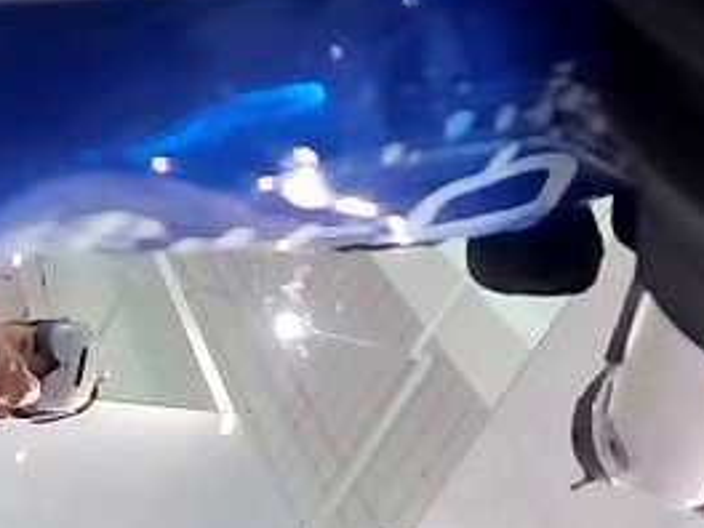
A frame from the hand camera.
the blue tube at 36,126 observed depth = 5.8 cm.
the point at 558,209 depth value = 10.4 cm.
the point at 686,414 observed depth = 10.8 cm.
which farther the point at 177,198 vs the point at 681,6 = The point at 177,198.
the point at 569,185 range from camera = 9.2 cm.
